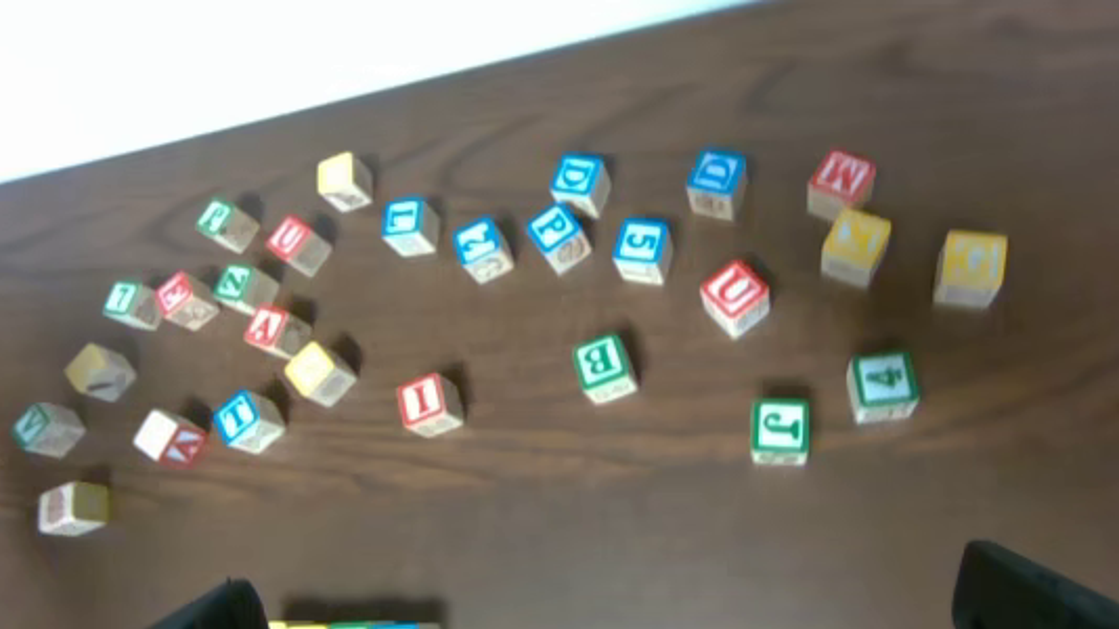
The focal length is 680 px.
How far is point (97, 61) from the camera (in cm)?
56.0
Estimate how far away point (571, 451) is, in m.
0.435
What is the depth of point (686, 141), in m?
0.487
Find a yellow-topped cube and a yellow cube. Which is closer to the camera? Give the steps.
Yellow-topped cube: at (340, 175), depth ≈ 52.8 cm
Yellow cube: at (858, 237), depth ≈ 39.6 cm
Depths: 39.6 < 52.8
Closer to the camera: yellow cube
